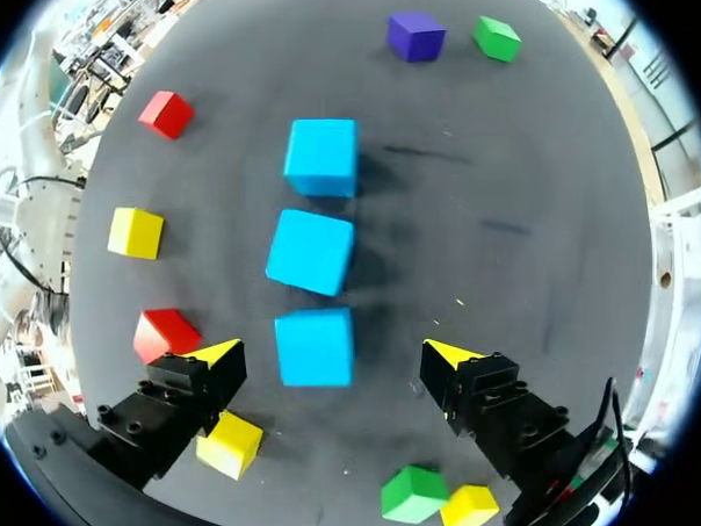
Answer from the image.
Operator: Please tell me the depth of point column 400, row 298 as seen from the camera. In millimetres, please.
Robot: 122mm.
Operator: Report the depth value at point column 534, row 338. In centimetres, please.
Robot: Around 11.5cm.
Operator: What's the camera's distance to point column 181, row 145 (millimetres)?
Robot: Approximately 137mm.
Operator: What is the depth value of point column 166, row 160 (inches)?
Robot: About 5.4in from the camera.
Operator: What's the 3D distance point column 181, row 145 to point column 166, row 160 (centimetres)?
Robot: Close to 1.7cm.
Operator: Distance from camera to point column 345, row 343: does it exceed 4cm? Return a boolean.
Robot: true
